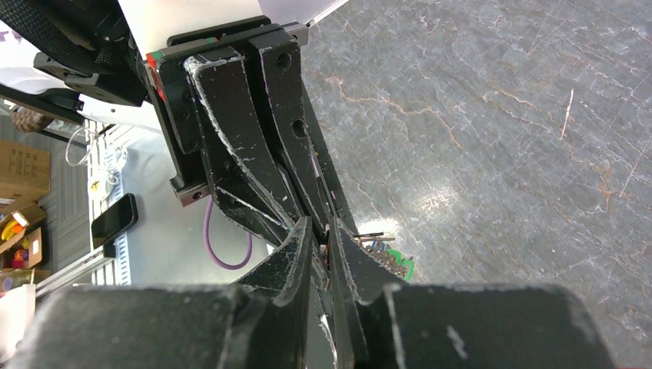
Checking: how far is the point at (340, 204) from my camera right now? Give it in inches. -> 20.5 inches
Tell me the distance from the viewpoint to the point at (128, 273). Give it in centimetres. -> 68.6 centimetres
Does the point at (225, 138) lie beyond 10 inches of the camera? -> no
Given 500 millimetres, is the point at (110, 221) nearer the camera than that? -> no
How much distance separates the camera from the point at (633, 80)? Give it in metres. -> 0.391 metres
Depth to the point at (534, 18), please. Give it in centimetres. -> 45.5 centimetres
